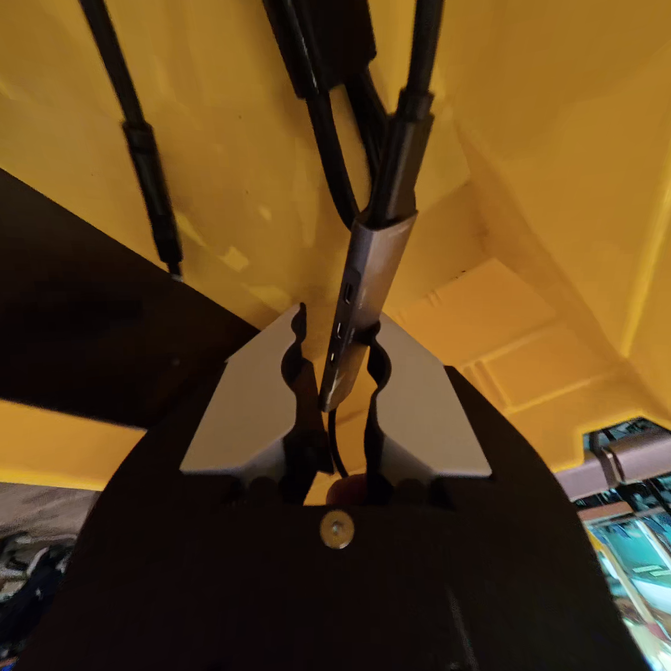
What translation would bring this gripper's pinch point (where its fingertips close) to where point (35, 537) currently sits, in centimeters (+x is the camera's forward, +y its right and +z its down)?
(234.8, -266.9, 180.8)

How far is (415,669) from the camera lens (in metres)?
0.04

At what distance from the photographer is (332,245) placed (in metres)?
0.14

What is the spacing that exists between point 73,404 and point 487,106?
14.7 centimetres

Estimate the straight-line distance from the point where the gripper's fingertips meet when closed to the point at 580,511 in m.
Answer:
1.41

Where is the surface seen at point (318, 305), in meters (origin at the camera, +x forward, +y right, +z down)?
(0.163, -0.010, -0.017)

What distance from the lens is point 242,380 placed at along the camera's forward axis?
0.09 m

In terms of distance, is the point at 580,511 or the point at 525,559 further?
the point at 580,511

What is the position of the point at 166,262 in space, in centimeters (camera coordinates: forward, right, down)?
(10.5, -6.3, -2.7)

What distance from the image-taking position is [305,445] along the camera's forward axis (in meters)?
0.14

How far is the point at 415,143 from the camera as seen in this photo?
2.49 inches

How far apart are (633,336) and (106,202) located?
0.621 feet

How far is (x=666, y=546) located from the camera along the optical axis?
3.76 m

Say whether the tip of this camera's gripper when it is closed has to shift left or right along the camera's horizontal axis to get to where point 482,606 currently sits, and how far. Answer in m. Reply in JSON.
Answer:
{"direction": "right", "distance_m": 0.021}

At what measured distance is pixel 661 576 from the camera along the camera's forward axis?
3910mm

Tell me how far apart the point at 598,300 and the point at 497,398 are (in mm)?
54

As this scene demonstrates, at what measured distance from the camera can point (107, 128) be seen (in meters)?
0.09

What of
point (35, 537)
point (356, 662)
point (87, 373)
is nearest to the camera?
point (356, 662)

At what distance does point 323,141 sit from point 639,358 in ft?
0.40

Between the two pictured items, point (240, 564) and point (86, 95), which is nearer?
point (240, 564)

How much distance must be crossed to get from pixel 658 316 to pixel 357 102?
4.17 inches

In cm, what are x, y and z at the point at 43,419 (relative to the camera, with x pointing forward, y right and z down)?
(16.9, -17.6, 5.0)

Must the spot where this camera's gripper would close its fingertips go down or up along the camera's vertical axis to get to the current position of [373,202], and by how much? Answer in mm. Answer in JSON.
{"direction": "up", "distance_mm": 20}

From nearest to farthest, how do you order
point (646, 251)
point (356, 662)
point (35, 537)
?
1. point (356, 662)
2. point (646, 251)
3. point (35, 537)

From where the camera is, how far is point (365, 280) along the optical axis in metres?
0.09

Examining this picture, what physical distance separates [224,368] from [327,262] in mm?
77

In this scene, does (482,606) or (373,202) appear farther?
(373,202)
